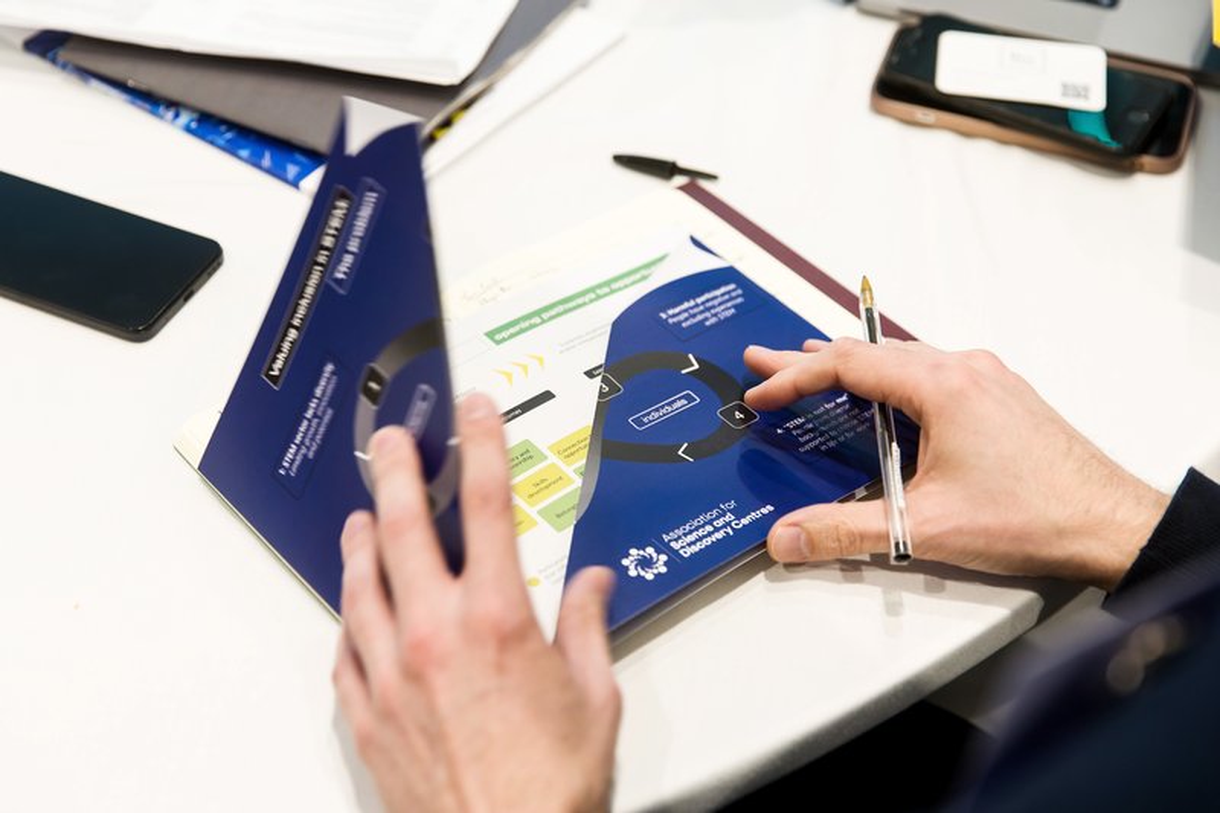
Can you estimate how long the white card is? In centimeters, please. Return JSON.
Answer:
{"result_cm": 8.3}
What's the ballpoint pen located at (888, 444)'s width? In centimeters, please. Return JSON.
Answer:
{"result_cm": 0.7}
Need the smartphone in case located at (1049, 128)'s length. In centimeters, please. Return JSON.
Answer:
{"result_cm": 15.1}
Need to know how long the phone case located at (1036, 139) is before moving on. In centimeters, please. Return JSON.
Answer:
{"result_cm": 15.4}
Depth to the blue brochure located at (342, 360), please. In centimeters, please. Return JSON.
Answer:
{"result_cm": 59.5}
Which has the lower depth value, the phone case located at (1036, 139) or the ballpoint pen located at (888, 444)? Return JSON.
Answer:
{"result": "ballpoint pen"}
